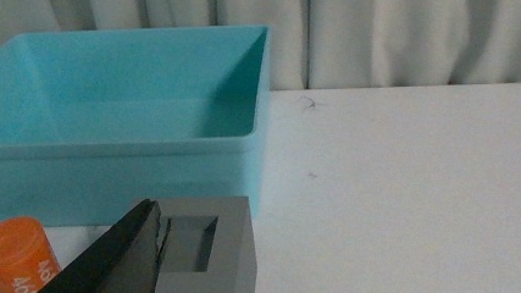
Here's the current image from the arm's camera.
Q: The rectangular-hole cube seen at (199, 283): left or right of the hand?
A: left
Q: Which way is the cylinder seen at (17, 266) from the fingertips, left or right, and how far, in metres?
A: 0.191 to the left
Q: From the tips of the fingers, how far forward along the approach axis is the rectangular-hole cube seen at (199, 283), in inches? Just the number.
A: 4.8
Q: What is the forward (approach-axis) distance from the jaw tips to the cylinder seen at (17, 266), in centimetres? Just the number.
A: 13.9
